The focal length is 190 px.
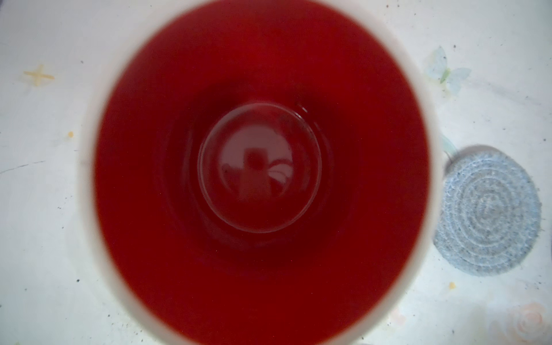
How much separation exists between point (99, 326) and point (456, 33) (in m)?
0.408

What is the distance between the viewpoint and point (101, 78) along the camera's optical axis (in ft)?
0.544

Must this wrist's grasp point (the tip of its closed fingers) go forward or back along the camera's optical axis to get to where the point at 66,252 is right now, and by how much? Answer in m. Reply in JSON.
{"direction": "forward", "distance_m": 0.065}

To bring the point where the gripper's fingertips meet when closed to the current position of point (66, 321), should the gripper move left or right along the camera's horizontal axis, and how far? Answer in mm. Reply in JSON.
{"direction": "left", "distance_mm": 163}

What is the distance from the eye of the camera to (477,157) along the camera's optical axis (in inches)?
7.09

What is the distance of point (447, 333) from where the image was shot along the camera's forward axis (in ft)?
0.582

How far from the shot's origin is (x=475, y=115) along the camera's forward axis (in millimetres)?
189

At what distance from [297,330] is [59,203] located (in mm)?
208

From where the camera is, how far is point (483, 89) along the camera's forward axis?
0.625ft

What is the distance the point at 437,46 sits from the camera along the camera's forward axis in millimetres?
189

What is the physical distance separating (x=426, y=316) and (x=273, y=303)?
0.197 meters

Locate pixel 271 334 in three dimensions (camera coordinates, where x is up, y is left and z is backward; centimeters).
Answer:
(-5.8, -0.1, -7.1)

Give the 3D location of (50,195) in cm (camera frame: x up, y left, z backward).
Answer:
(-2.2, 18.0, -16.0)

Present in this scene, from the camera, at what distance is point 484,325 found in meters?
0.180

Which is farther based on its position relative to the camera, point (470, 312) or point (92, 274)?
point (470, 312)

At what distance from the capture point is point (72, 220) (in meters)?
0.160

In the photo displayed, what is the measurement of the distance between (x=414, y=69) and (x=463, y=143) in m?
0.082

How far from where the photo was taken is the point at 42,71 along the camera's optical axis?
0.535ft

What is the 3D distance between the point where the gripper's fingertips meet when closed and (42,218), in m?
0.196

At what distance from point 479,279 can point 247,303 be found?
24.0 cm

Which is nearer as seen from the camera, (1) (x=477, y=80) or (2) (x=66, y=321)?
(2) (x=66, y=321)

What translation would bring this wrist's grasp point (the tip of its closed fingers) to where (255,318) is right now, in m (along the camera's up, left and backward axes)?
(0.005, 0.004, 0.031)

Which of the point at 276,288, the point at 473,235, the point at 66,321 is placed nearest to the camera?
the point at 276,288

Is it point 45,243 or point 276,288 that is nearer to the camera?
point 276,288

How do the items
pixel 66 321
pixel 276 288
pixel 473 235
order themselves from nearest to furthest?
1. pixel 276 288
2. pixel 66 321
3. pixel 473 235

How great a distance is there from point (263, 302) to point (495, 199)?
0.239 meters

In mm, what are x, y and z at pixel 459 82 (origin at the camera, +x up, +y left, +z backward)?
(76, -187, -189)
